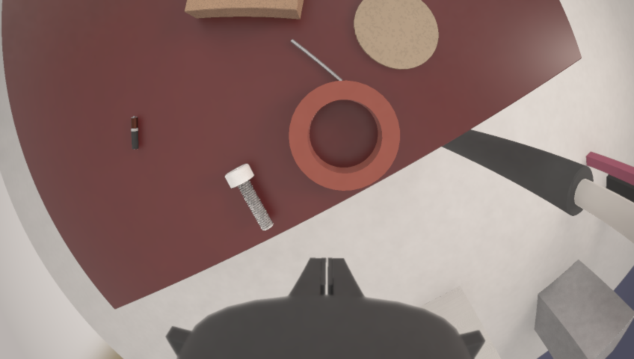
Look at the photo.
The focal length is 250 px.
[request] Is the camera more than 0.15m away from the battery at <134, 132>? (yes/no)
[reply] Yes.
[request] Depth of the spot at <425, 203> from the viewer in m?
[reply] 1.263
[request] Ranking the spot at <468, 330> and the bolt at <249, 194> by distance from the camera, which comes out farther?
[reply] spot at <468, 330>
